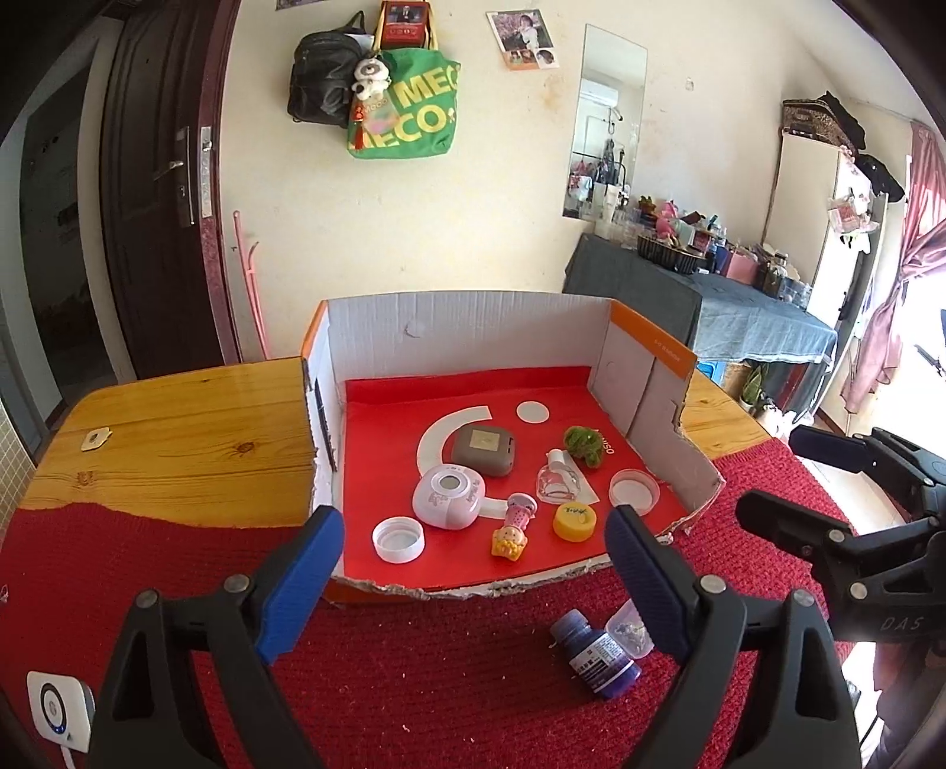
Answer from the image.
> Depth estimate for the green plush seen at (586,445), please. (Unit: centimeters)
About 26.7 cm.
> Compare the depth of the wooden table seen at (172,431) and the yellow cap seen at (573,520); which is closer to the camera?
The yellow cap.
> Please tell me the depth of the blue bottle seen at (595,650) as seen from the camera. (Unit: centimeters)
About 14.1 cm.
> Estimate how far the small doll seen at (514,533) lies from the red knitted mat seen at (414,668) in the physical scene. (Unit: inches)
About 3.7 in.
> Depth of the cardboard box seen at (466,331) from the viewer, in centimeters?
About 30.5 cm.
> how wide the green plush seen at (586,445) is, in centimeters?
About 3.6 cm.
